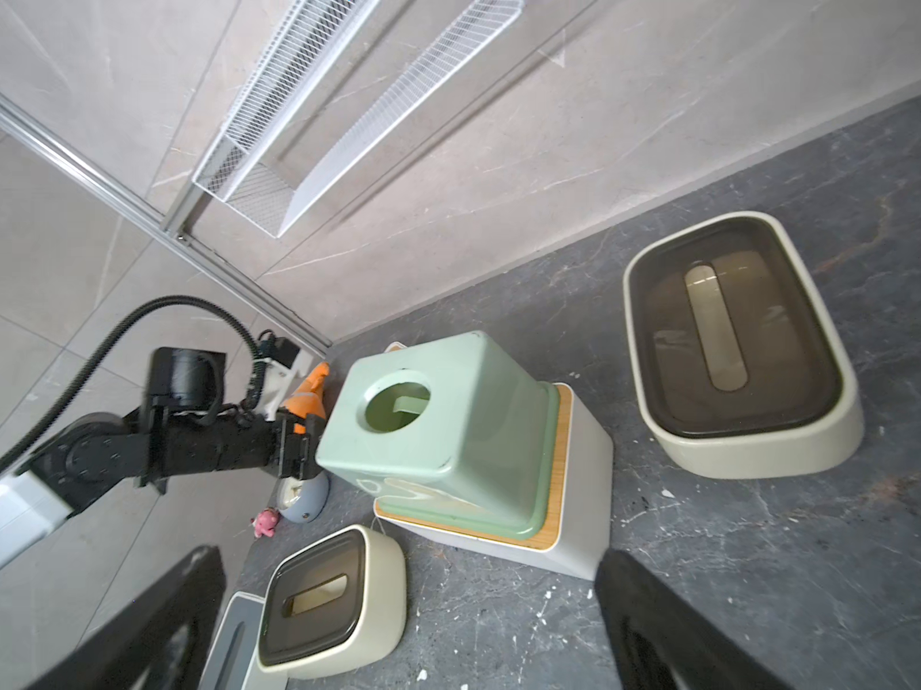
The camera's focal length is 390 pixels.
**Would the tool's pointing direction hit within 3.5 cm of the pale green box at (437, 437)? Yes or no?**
no

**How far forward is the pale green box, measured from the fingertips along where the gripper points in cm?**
15.1 cm

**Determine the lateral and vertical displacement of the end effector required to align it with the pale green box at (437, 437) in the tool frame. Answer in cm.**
right 1.3 cm, then down 8.5 cm

